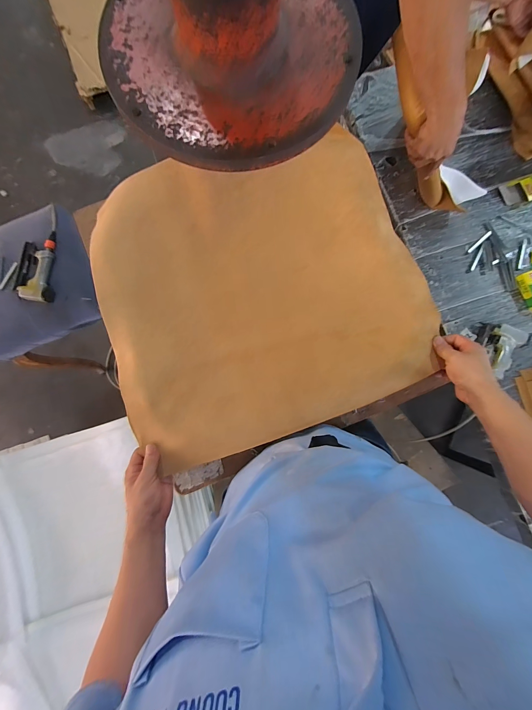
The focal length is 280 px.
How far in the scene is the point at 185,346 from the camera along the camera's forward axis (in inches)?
20.85

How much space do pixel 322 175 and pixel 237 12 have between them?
1.569 feet

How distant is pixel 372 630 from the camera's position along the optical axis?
0.523ft

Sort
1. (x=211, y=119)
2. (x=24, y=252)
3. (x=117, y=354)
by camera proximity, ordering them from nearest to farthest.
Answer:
1. (x=211, y=119)
2. (x=117, y=354)
3. (x=24, y=252)

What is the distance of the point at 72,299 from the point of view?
977 mm

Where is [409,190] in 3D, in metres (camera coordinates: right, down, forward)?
(0.472, -0.540, 0.925)

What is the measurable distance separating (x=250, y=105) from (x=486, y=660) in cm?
31.6

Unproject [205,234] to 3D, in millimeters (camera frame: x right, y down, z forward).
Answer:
(-120, -237, 555)

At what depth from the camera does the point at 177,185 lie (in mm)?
568

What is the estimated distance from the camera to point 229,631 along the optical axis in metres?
0.184

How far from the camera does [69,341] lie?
1765 mm

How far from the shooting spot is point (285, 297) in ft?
1.801

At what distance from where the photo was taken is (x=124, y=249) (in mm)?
543

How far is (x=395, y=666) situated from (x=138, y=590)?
0.415 meters

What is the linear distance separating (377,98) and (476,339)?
34.49 inches

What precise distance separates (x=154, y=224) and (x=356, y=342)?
45.8 cm

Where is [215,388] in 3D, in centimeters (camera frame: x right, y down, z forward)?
(-9.4, 6.2, 51.7)

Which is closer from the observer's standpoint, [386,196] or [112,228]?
[112,228]

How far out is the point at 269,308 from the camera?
546 mm

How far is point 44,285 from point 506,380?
1507 millimetres

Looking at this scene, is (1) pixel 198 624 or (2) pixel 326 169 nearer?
(1) pixel 198 624

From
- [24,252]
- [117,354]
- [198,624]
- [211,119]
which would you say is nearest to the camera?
[211,119]

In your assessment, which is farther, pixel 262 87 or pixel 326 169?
pixel 326 169
